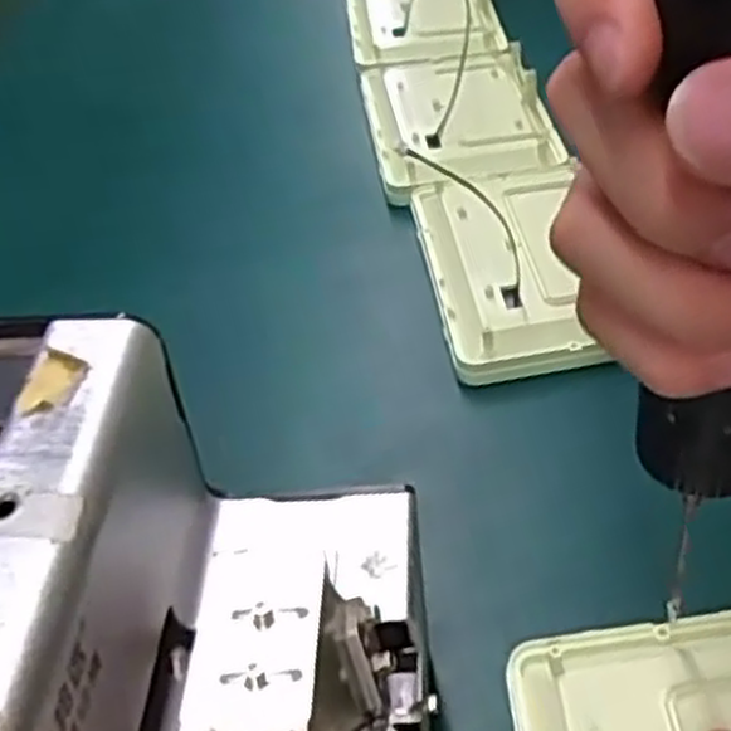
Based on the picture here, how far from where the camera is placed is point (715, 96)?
152 millimetres

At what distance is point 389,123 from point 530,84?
8.3 centimetres

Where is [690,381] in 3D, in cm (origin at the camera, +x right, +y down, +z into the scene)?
(6.8, 0.3, 19.8)

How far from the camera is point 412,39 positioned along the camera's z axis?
1.970 feet

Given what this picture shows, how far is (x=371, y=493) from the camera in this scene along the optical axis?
26.9 centimetres

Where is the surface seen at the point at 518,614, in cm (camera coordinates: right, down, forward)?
(5.1, 8.1, 32.6)

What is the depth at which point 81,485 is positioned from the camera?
0.197m

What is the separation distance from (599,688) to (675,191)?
0.173 metres

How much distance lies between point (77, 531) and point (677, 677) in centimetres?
18.5

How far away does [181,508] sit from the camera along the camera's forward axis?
0.267m

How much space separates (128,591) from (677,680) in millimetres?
157

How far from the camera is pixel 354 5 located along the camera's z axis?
0.657 metres

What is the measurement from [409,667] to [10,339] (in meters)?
0.121

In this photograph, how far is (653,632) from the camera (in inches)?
11.99

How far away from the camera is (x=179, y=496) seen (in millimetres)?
270

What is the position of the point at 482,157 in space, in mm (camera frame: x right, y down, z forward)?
(62, -110, 499)

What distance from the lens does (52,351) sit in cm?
22.0
